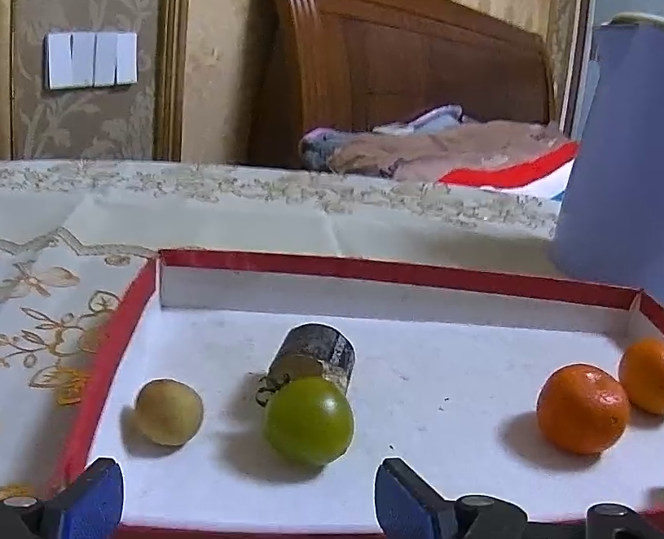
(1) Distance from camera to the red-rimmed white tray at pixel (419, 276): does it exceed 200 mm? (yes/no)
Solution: Yes
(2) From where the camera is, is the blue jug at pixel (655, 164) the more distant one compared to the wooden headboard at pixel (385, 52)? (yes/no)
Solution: No
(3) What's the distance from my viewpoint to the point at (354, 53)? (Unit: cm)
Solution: About 138.8 cm.
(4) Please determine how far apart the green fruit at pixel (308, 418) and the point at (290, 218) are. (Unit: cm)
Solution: Around 31.1 cm, point to point.
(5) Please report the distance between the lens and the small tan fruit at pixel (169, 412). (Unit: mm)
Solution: The camera is 221 mm from the small tan fruit at pixel (169, 412).
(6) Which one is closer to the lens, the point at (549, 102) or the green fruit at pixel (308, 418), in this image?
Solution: the green fruit at pixel (308, 418)
